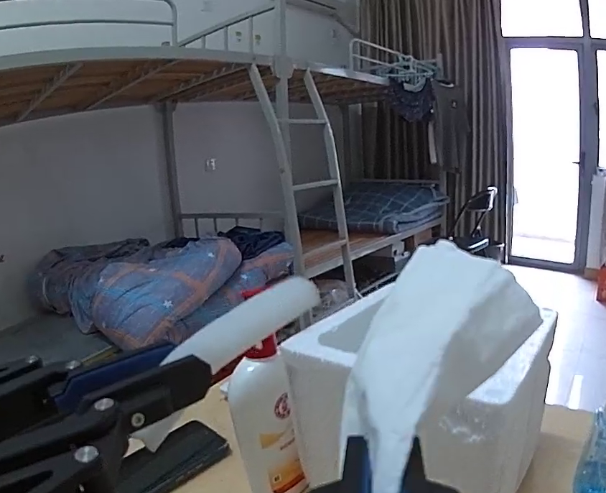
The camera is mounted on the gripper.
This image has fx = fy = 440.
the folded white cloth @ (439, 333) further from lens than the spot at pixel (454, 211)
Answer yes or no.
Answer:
No.
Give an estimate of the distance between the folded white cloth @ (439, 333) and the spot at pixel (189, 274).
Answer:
1.48 meters.
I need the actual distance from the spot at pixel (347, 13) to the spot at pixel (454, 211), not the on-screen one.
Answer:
2.12 meters.
